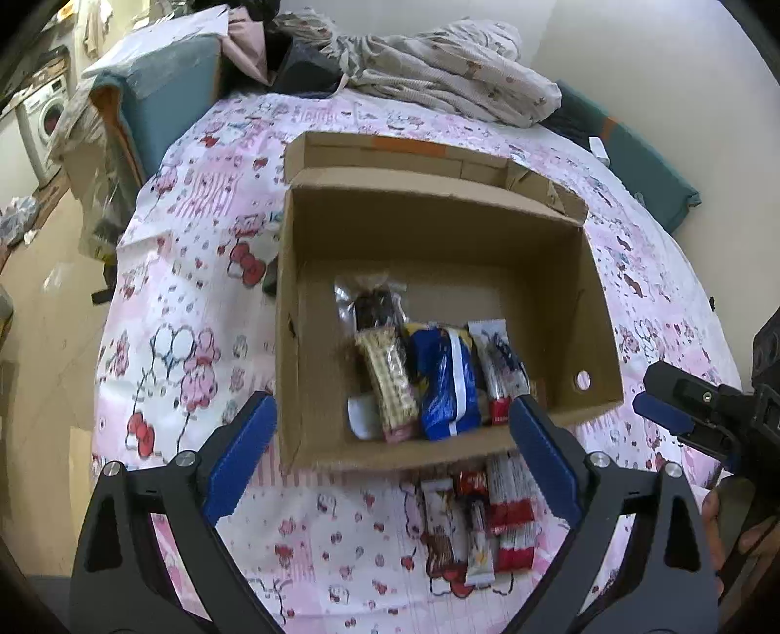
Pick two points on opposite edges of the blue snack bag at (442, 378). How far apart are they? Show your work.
True size ≈ 4.7 cm
Edge pixels: (419, 382), (473, 374)
Size in the image = √((473 - 419)² + (382 - 374)²) = 55 px
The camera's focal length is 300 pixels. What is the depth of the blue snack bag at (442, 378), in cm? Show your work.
Distance = focal length × true size / size in the image = 300 × 4.7 / 55 = 25.6 cm
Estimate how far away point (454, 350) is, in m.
0.245
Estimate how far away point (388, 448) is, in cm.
20.3
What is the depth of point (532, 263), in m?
0.326
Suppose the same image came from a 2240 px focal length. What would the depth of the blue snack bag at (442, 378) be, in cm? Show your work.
Distance = focal length × true size / size in the image = 2240 × 4.7 / 55 = 191.4 cm
